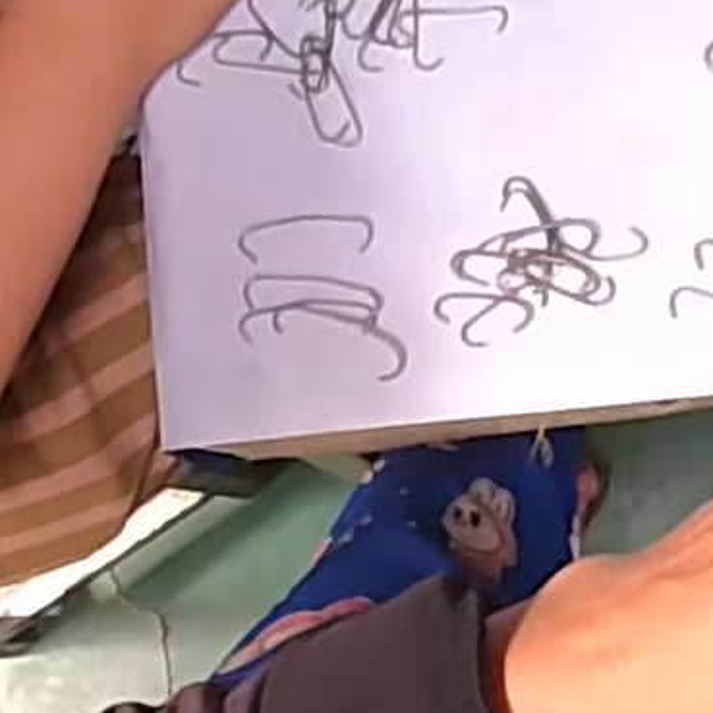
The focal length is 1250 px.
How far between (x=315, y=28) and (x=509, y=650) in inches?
10.87

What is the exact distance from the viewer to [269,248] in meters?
0.459

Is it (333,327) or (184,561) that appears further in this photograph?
(184,561)

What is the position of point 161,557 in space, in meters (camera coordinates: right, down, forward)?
(-0.192, 0.197, 1.222)

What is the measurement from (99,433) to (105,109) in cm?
14.6

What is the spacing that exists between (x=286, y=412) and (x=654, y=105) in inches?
6.76

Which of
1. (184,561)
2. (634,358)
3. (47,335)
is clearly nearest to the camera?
(634,358)

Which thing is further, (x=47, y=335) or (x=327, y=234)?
(x=47, y=335)

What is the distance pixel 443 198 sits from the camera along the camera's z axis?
0.456 meters

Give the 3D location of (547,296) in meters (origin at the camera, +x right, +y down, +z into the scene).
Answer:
(0.068, -0.021, 0.446)

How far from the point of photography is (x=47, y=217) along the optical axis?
423 millimetres

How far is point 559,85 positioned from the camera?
460 millimetres

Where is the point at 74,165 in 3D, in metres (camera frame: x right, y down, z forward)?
(-0.097, -0.066, 0.433)

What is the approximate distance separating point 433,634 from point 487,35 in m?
0.259

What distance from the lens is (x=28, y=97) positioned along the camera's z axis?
417mm

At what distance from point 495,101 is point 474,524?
0.221 metres

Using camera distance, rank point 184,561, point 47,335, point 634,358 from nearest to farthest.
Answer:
point 634,358 < point 47,335 < point 184,561

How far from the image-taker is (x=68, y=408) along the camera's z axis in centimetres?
51.9

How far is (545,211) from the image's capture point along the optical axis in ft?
1.478

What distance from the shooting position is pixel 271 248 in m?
0.459

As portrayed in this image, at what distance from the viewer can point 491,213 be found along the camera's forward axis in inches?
17.83

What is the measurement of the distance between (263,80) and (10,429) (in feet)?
0.571

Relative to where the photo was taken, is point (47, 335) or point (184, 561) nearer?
point (47, 335)
